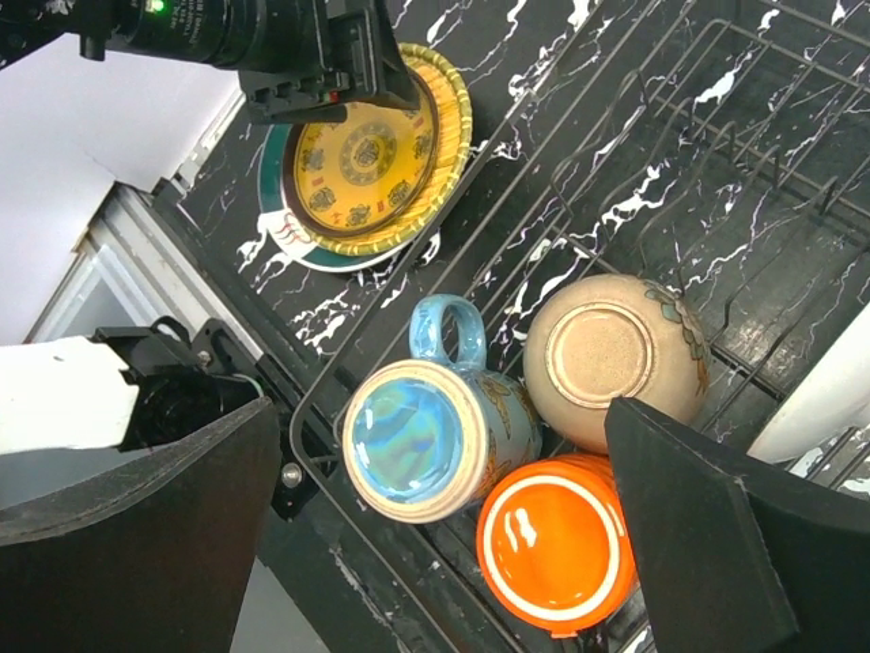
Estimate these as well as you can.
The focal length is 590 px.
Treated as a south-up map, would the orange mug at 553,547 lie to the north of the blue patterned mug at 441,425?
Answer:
yes
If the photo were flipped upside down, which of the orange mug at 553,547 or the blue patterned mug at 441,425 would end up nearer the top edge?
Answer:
the orange mug
